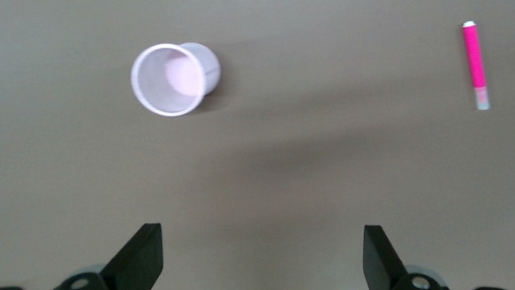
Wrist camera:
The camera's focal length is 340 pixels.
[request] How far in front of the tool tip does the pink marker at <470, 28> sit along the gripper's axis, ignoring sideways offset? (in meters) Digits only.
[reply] 0.314
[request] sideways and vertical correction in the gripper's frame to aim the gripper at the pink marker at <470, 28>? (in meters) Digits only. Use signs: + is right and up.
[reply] 0.263, 0.137
